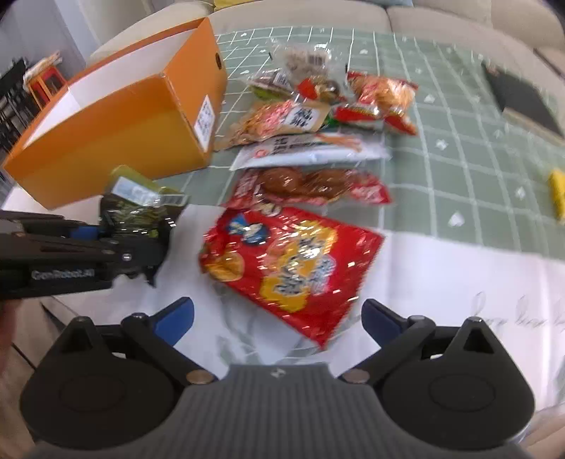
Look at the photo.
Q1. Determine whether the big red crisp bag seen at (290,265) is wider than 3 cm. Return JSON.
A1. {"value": true}

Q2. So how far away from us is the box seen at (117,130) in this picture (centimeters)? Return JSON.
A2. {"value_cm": 21.6}

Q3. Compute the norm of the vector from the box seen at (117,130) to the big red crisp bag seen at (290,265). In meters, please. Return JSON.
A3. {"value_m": 0.218}

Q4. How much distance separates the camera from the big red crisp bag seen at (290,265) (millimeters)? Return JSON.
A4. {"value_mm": 174}

